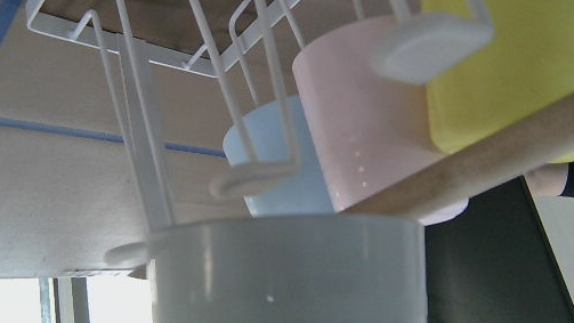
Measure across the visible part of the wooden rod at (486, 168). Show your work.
True size ~ 1.3 cm
Edges: (474, 144), (494, 185)
Size in pixels = sqrt((494 - 474)**2 + (185 - 144)**2) = 46 px
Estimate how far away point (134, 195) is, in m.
0.555
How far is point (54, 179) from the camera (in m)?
0.483
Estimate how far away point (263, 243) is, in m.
0.110
